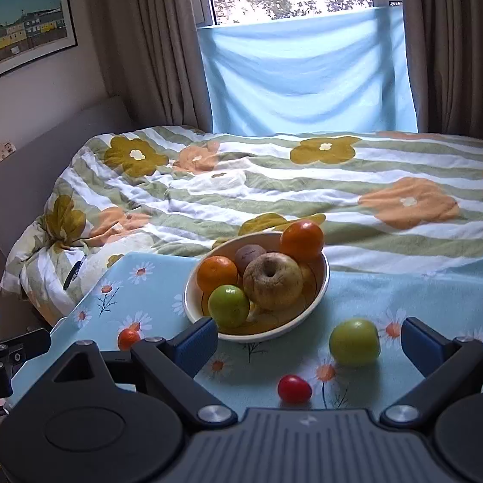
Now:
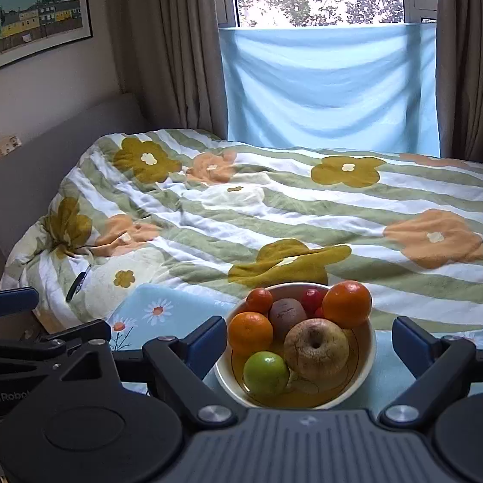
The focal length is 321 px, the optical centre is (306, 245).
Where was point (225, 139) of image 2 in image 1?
[210, 132]
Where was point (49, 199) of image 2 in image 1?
[45, 199]
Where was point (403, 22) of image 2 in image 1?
[372, 6]
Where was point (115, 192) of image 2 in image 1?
[106, 187]
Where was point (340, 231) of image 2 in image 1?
[317, 202]
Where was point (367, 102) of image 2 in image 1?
[343, 86]
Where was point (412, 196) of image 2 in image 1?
[386, 167]
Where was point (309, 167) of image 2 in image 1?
[288, 150]
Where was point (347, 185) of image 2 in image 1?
[324, 162]
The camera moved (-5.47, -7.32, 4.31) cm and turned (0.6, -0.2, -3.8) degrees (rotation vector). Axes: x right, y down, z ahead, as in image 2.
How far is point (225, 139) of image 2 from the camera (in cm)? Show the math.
Same point in image 1: (210, 132)
Lens distortion: too large to triangulate
Depth: about 171.2 cm
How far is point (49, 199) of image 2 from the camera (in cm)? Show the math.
Same point in image 1: (45, 199)
Lens distortion: too large to triangulate
Depth: about 103.6 cm
